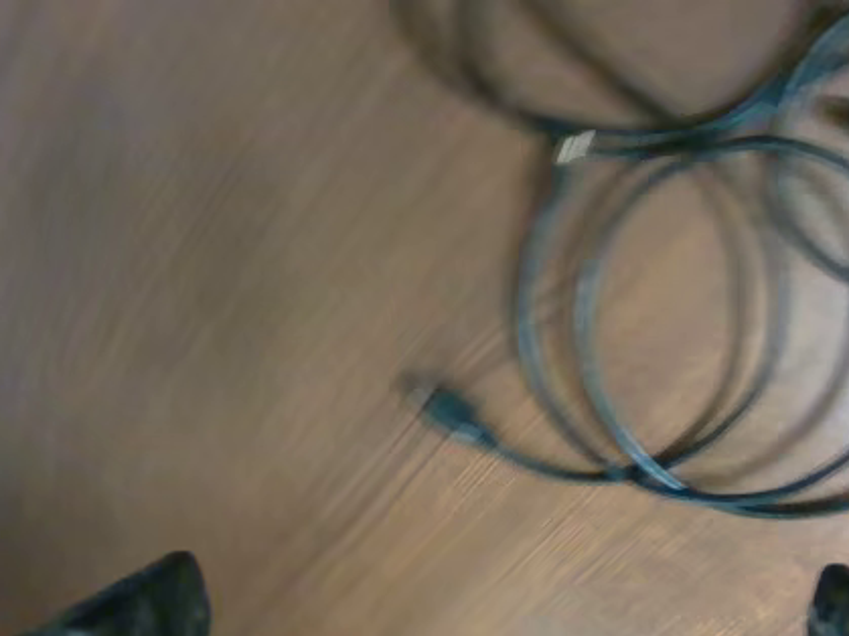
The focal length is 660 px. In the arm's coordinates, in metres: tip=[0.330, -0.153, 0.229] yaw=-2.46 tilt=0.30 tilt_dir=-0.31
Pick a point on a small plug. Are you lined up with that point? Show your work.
Small plug: at (448, 412)
Spot straight below the gripper: (596, 346)
Error right in the image ~ -0.076 m
Error up in the image ~ -0.038 m
Image right, in the arm's axes = (cos(yaw), sin(yaw)) = (cos(-2.46), sin(-2.46)) = (-0.777, -0.630)
Image up, in the arm's axes = (-sin(yaw), cos(yaw)) = (0.630, -0.777)
Move = error right * image right + error up * image up = -0.076 * (-0.777, -0.630) + (-0.038) * (0.630, -0.777) = (0.035, 0.077) m
Target = tip + move = (0.330, -0.153) + (0.035, 0.077) = (0.365, -0.076) m
Distance to move = sqrt(0.035**2 + 0.077**2) = 0.085 m
Lined up (within 0.02 m)? 0.085 >= 0.02, so no
